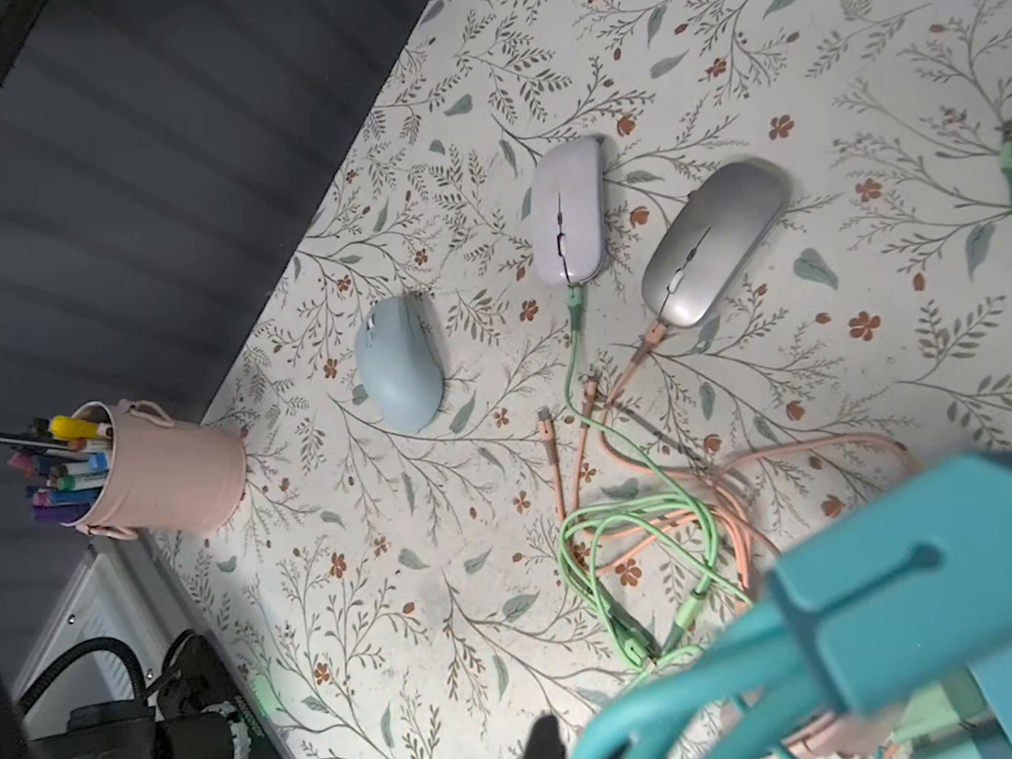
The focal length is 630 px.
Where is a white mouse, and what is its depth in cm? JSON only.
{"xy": [568, 178], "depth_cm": 46.6}
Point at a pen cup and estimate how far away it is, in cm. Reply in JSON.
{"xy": [172, 463], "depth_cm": 53.0}
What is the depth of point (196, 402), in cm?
69.3
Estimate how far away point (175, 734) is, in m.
0.466
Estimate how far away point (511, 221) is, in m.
0.511
